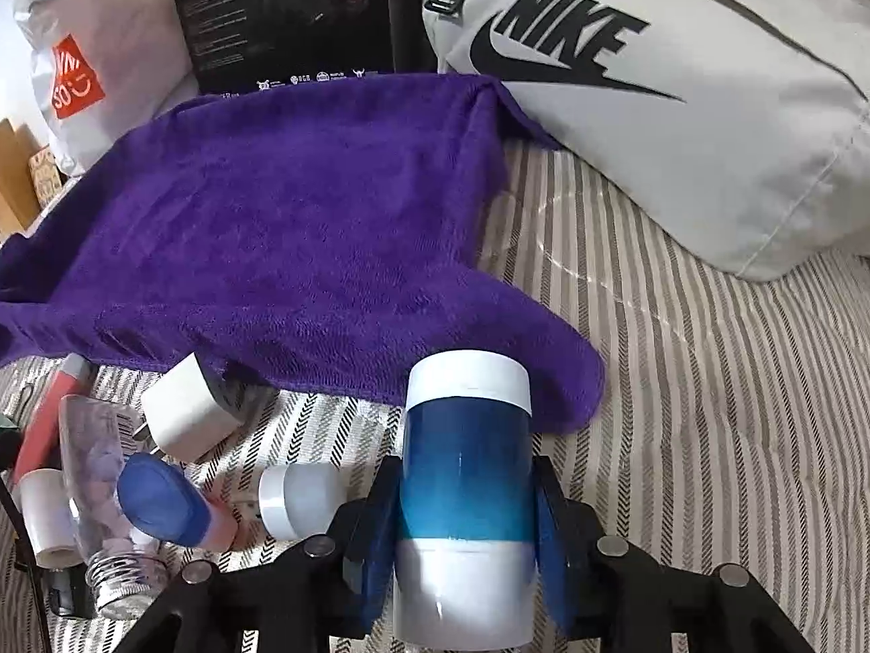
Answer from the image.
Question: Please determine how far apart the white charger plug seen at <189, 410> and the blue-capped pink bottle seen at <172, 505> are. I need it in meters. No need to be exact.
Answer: 0.03 m

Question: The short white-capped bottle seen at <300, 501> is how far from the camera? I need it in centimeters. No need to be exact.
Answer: 10 cm

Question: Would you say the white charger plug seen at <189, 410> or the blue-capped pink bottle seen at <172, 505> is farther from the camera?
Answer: The white charger plug

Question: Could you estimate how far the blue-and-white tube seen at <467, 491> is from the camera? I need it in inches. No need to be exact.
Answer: 4 in

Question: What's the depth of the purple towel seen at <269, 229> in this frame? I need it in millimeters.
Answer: 186 mm

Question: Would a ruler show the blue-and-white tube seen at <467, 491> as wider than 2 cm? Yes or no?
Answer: Yes

